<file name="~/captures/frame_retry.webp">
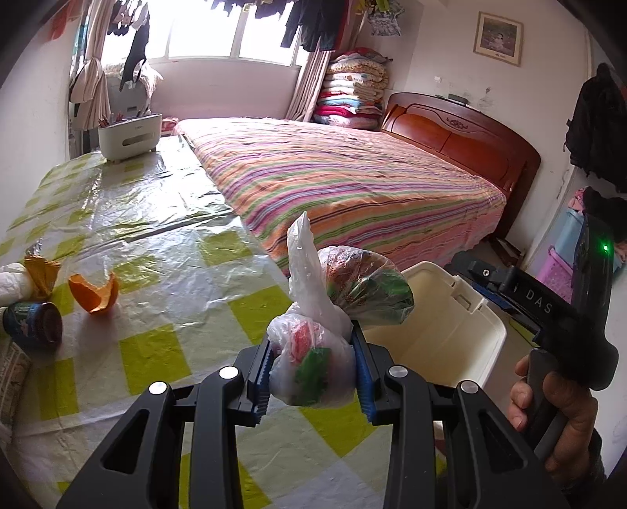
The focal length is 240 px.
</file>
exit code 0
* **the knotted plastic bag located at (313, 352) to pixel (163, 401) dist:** 5 centimetres
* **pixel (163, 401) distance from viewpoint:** 5 centimetres
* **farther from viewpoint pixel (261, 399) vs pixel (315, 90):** pixel (315, 90)
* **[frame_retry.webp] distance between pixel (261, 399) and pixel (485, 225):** 161 centimetres
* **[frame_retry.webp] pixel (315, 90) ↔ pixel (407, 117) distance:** 109 centimetres
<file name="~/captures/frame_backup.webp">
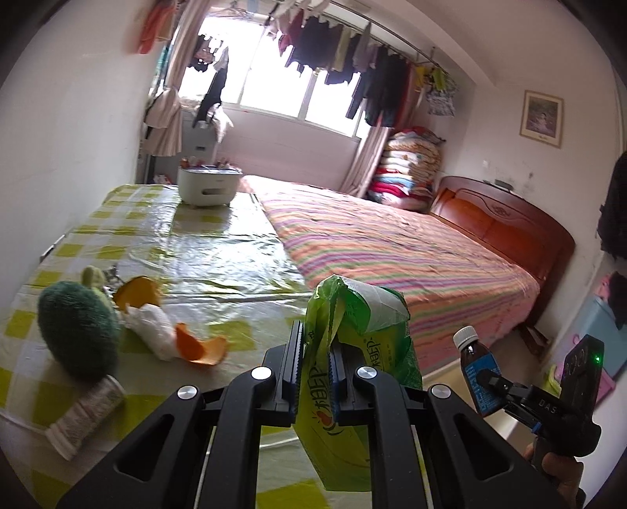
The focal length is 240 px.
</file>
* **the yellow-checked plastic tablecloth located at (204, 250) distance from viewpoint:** 46 centimetres
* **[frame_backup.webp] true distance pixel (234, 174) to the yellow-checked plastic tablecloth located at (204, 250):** 35 centimetres
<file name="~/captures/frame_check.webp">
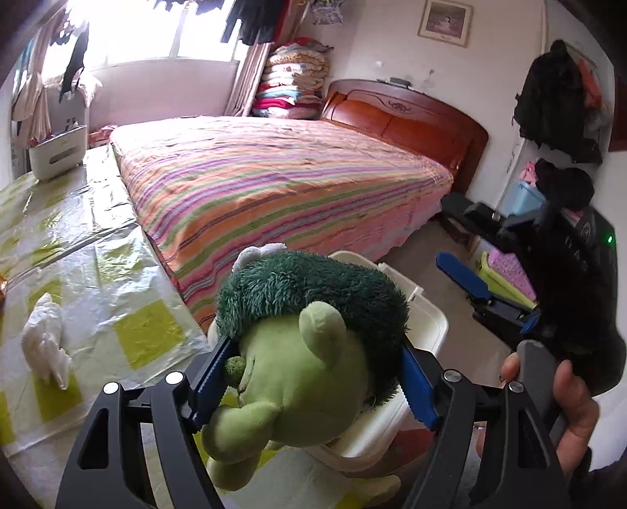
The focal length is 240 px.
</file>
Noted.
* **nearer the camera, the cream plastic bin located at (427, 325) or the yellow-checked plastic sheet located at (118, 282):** the yellow-checked plastic sheet
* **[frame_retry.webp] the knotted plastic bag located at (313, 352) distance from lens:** 8 centimetres
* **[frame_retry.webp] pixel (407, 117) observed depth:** 195 centimetres
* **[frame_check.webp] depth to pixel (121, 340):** 15 centimetres
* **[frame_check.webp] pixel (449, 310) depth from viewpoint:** 105 centimetres
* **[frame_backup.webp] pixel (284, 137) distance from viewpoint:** 245 centimetres
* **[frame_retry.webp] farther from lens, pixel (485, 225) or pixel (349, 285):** pixel (485, 225)
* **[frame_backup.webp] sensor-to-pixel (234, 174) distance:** 69 centimetres
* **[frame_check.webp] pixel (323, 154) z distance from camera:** 78 centimetres
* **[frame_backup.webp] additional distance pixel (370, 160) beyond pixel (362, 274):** 217 centimetres
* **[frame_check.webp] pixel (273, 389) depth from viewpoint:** 8 centimetres
